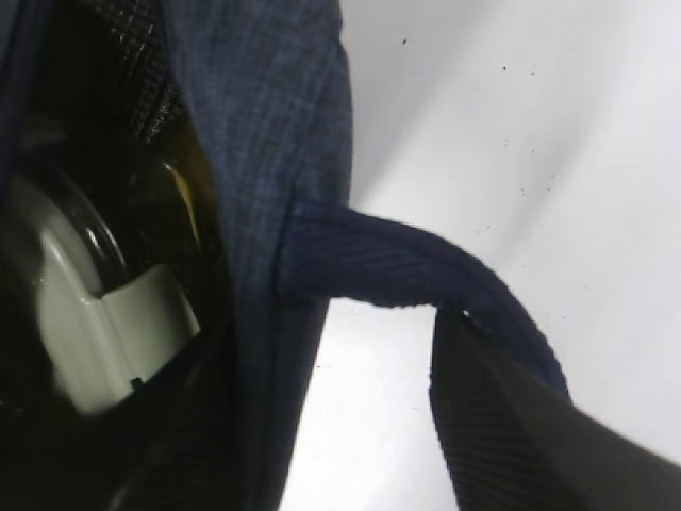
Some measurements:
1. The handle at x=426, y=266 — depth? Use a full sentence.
The handle at x=426, y=266 is at a depth of 98 mm.
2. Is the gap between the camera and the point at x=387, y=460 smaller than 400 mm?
yes
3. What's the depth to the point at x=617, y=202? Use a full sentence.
The depth at the point at x=617, y=202 is 263 mm.
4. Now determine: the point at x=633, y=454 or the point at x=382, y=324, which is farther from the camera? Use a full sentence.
Between the point at x=633, y=454 and the point at x=382, y=324, the more distant from the lens is the point at x=382, y=324.
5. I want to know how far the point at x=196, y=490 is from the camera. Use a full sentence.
Judging by eye, the point at x=196, y=490 is 85 mm from the camera.
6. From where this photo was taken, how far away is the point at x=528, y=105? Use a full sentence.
Judging by eye, the point at x=528, y=105 is 257 mm from the camera.
